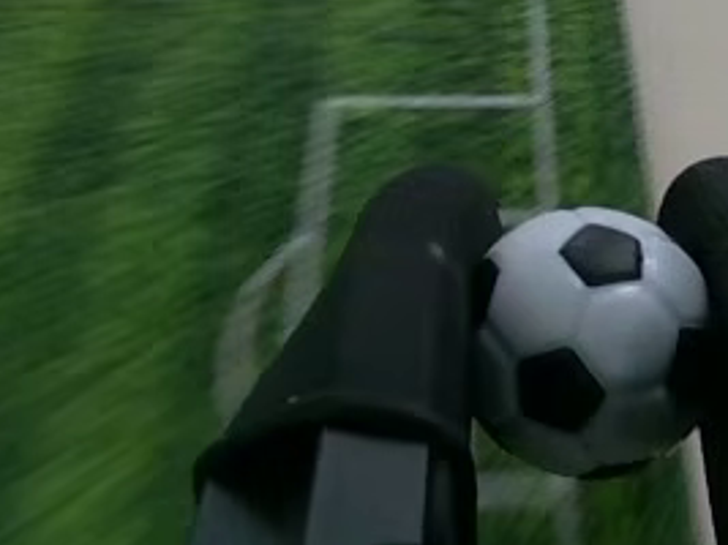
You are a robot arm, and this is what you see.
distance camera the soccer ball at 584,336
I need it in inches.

about 3.2 inches

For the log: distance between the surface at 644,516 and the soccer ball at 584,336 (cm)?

about 4.1 centimetres

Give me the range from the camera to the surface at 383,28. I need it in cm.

about 16.9 centimetres

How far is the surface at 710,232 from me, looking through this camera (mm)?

about 84 millimetres

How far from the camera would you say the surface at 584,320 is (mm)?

about 80 millimetres

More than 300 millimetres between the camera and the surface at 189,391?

no

